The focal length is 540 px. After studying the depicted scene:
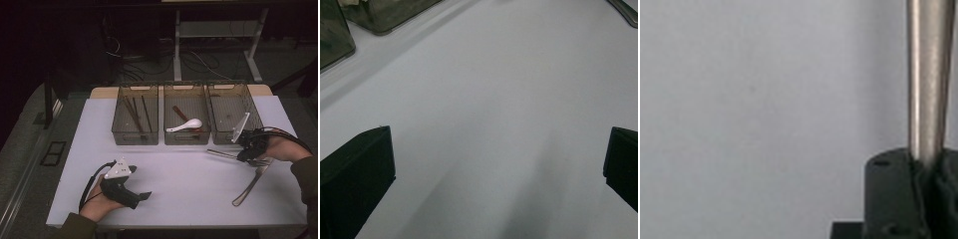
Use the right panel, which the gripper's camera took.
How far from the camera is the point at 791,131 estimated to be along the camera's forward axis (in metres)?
0.124

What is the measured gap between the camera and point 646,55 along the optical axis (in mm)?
129

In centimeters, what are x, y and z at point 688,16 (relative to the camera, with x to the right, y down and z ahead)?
(-2.4, -2.3, 12.8)

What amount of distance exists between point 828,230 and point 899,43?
0.046 meters

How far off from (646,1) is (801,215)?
0.198ft

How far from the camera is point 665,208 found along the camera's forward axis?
12.9 centimetres

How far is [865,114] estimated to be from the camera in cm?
12.2

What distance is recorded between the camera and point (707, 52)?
127 millimetres

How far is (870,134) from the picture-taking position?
12.2cm

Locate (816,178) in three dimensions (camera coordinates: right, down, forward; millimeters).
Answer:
(4, 14, 124)

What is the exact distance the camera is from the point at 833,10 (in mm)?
123

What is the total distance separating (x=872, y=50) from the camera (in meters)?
0.121

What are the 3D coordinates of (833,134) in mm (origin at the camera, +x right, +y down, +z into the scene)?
(8, 3, 123)

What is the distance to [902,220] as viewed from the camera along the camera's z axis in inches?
3.02
